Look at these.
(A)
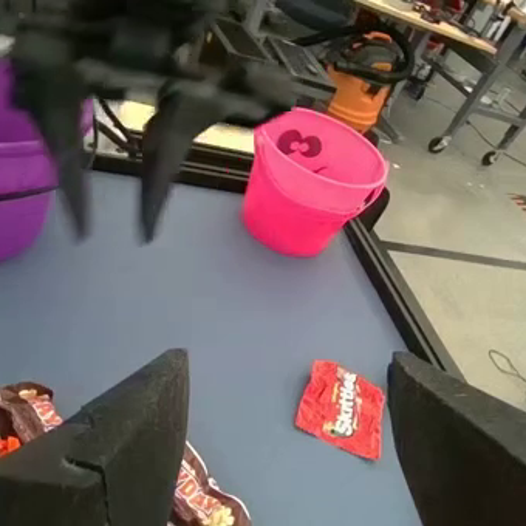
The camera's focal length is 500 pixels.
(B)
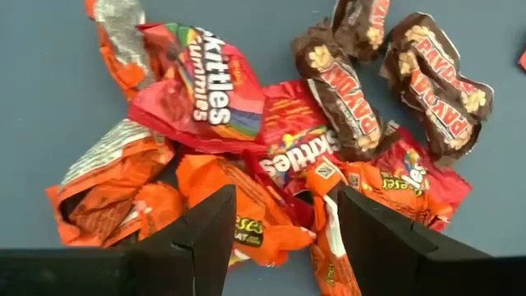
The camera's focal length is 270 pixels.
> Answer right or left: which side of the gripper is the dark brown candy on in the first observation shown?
left
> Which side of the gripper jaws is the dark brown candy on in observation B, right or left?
right
